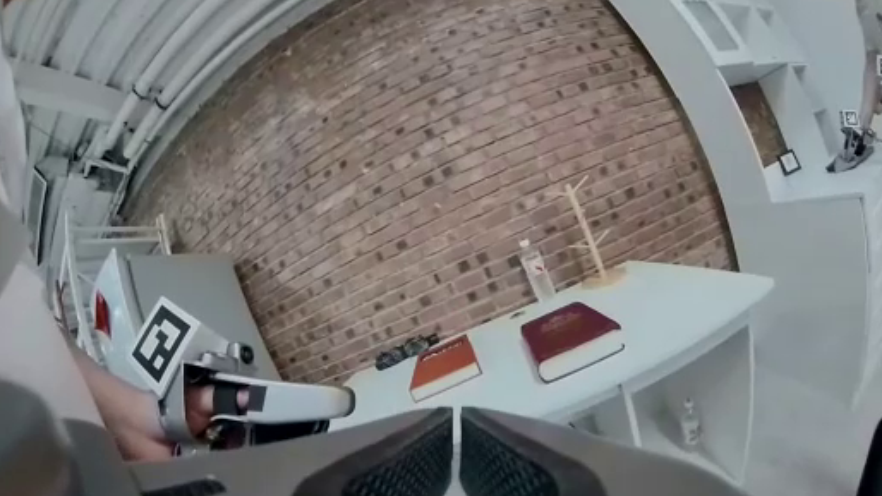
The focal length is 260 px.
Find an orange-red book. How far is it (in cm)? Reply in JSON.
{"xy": [445, 366], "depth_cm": 61.1}
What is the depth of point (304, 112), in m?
0.958
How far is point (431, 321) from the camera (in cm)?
100.2
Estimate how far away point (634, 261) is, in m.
0.839
